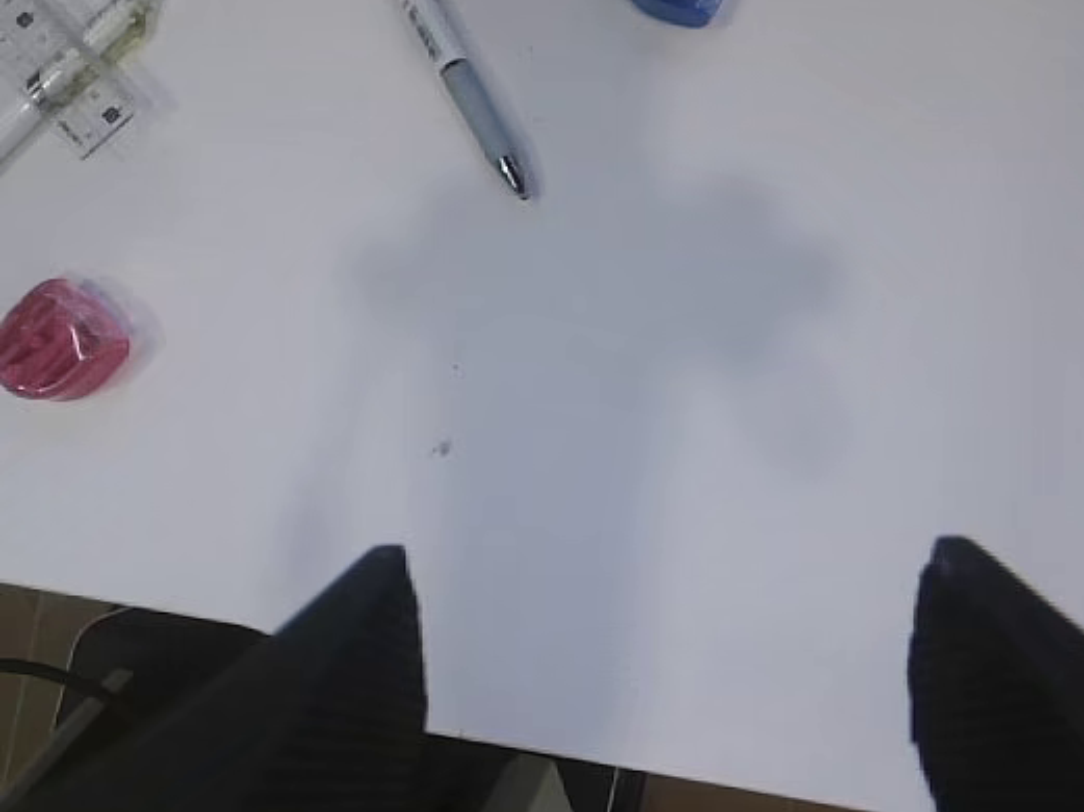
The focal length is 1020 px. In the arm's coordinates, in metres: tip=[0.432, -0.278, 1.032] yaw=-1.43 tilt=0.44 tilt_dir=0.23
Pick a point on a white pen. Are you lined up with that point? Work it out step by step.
White pen: at (502, 146)
Going straight down, the gripper lands at: (676, 432)
Gap right in the image ≈ -0.062 m
Gap up in the image ≈ 0.102 m
Image right, in the arm's axes = (cos(yaw), sin(yaw)) = (cos(-1.43), sin(-1.43)) = (0.140, -0.990)
Image up, in the arm's axes = (-sin(yaw), cos(yaw)) = (0.990, 0.140)
Move = gap right × image right + gap up × image up = -0.062 × (0.140, -0.990) + 0.102 × (0.990, 0.140) = (0.092, 0.076) m
Goal = tip + move = (0.432, -0.278) + (0.092, 0.076) = (0.524, -0.202) m
Length of the move = √(0.092² + 0.076²) = 0.119 m
Lined up (within 0.02 m)? 0.119 ≥ 0.02, so no
